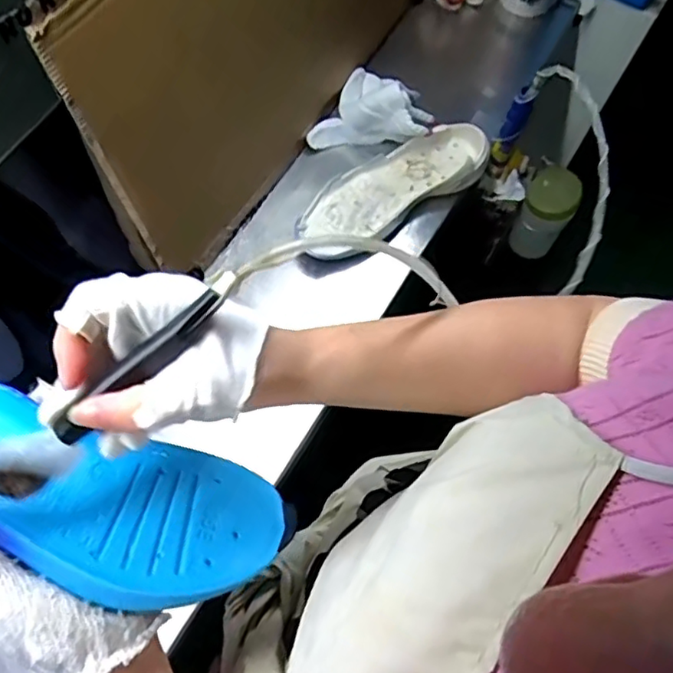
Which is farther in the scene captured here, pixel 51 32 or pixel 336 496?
pixel 336 496

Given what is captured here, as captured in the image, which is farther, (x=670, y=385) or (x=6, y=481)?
(x=6, y=481)

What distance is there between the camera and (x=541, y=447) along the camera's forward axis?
268 mm

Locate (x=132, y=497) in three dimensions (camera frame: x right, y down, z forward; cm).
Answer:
(-11.5, 9.1, 34.5)

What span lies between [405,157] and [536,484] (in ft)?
2.099

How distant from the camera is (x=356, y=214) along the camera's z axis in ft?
2.541

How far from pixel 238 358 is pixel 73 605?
0.491 feet

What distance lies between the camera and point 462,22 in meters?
0.997

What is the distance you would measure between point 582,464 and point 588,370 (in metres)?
0.112

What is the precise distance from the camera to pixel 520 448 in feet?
0.901

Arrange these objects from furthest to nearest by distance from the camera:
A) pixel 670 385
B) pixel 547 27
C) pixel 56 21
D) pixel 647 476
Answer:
pixel 547 27, pixel 56 21, pixel 670 385, pixel 647 476

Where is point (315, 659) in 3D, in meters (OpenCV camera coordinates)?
(-0.009, 0.142, 0.269)

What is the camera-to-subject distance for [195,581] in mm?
330

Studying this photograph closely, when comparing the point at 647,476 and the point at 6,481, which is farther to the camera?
the point at 6,481

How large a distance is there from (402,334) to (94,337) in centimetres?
16.0

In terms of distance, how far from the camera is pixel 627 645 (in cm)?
8.5

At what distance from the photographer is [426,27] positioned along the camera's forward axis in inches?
39.57

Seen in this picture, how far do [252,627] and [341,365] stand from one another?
0.733 feet

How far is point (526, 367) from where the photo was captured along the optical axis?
13.70 inches

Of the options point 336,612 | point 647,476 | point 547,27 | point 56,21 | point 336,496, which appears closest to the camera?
point 647,476

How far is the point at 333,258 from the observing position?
760mm

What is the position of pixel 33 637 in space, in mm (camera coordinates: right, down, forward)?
(-144, 143, 290)

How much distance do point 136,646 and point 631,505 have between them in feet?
0.824
